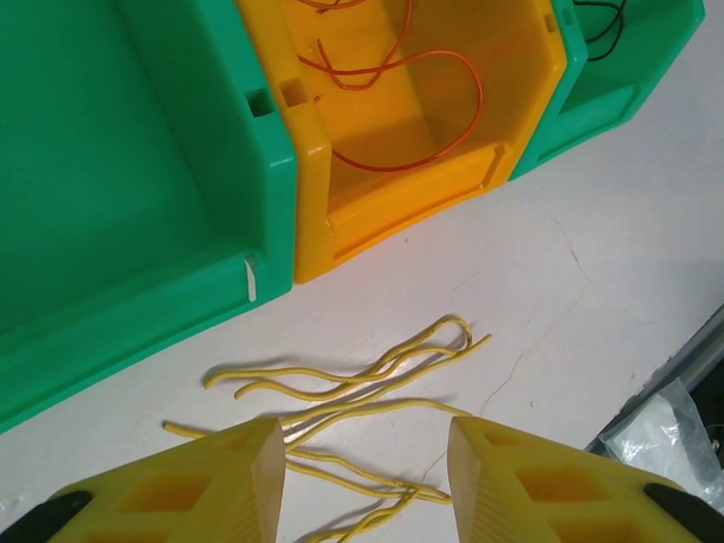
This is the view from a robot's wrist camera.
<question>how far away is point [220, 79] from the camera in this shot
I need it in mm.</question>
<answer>116 mm</answer>
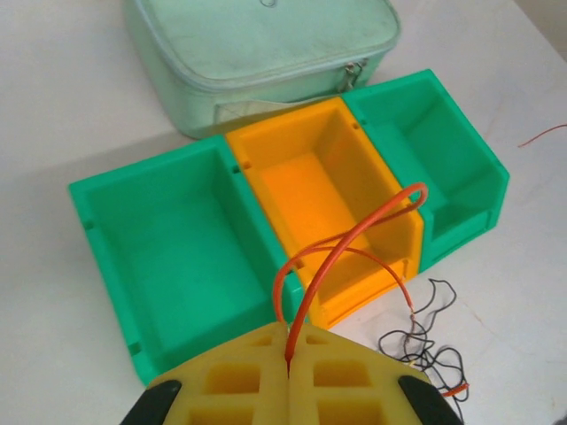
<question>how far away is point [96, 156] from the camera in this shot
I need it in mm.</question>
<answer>334 mm</answer>
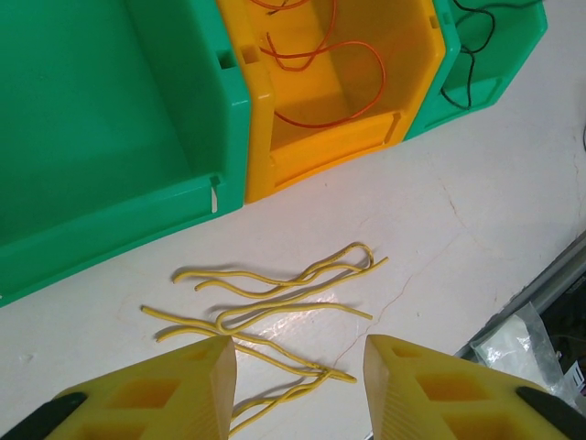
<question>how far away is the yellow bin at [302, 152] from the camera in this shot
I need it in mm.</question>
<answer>183 mm</answer>
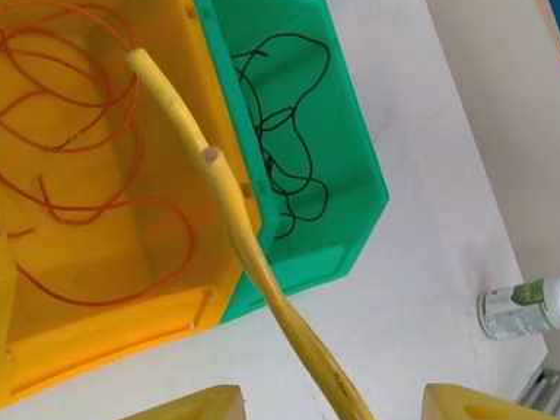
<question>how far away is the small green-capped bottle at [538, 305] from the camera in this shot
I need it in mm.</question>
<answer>533 mm</answer>
